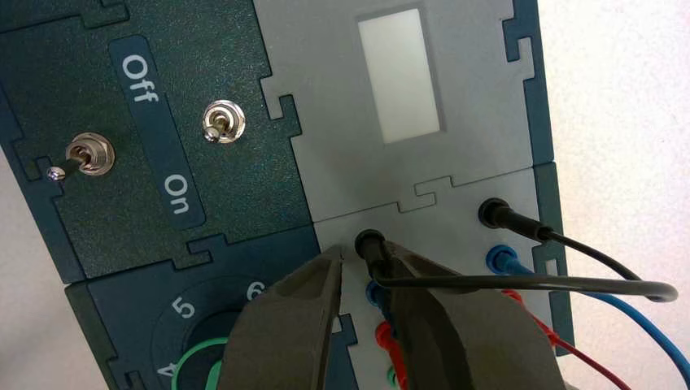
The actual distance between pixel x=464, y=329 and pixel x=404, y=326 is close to 5 centimeters.
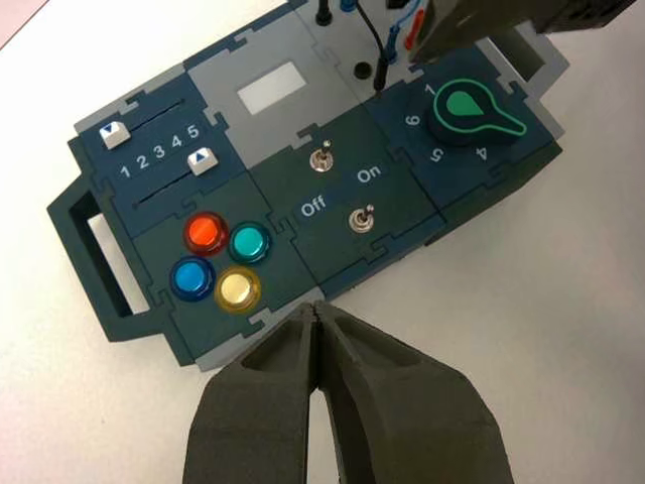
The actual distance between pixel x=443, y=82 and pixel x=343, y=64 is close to 8 centimeters.
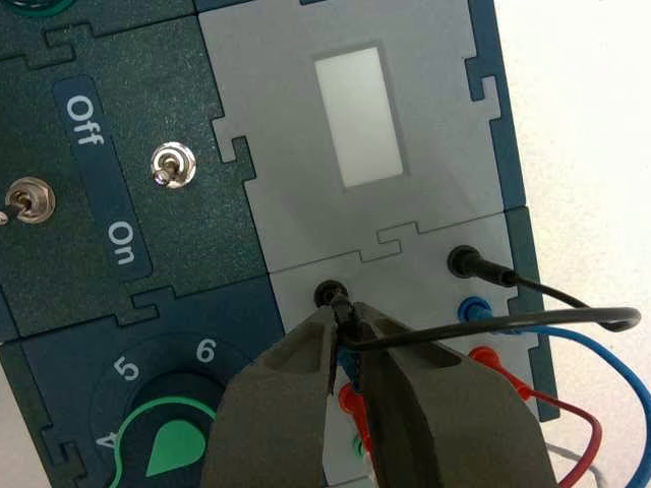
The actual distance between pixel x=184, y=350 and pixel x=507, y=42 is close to 24 centimeters.
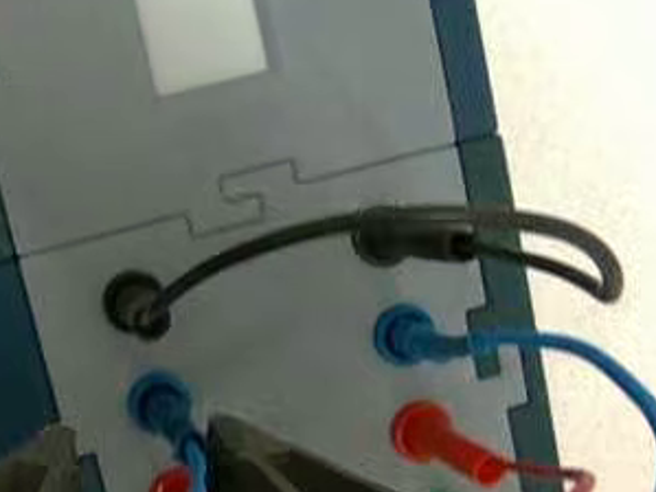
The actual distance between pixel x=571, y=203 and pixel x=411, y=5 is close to 14 centimeters.
